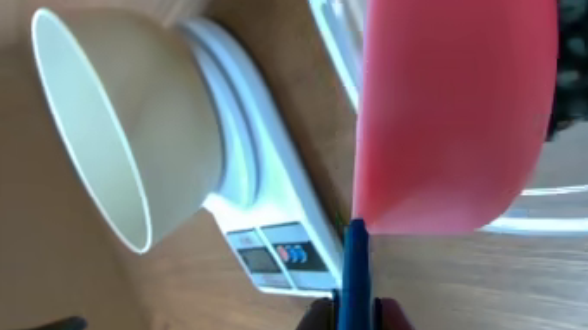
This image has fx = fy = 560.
the point at 11,180 farther than the point at 516,294 by - 79 cm
the point at 147,268 z-depth - 92 cm
the point at 26,42 vs the point at 121,170 depth delta - 56 cm
Euclidean distance the point at 121,170 to the point at 26,42 - 68 cm
depth of the point at 151,92 - 32 cm
camera depth of the point at 31,78 - 108 cm
estimated 3D distance, the point at 151,92 to the point at 31,78 - 86 cm
